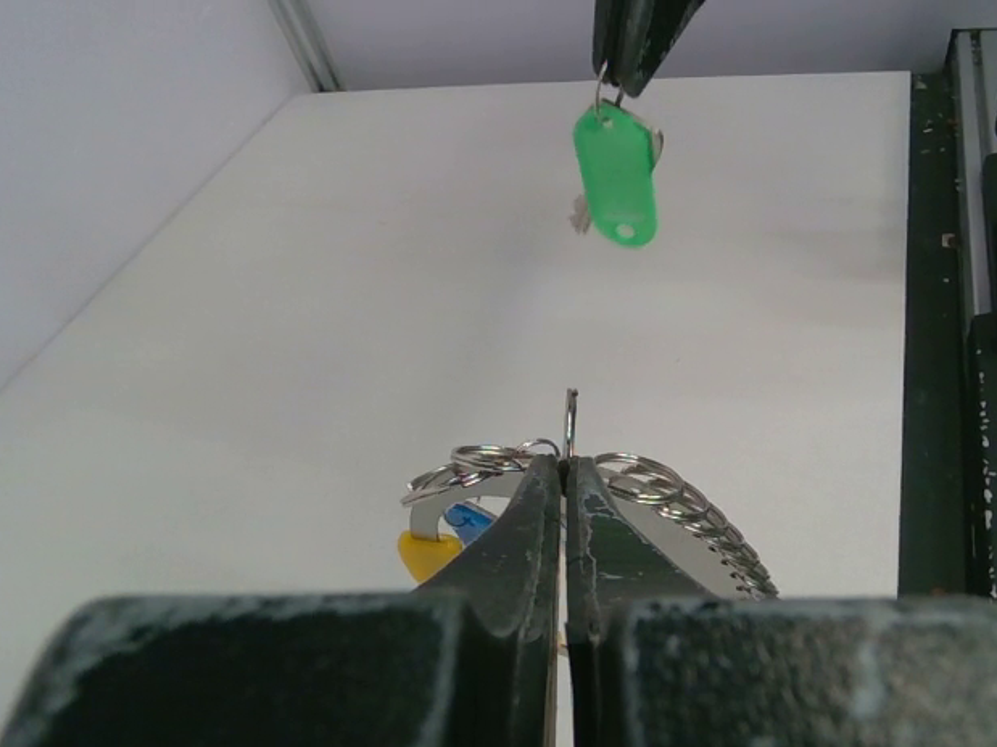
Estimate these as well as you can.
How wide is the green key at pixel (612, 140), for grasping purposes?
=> Close to 2 cm.
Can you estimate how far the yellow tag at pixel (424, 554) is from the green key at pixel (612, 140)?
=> My estimate is 12 cm.
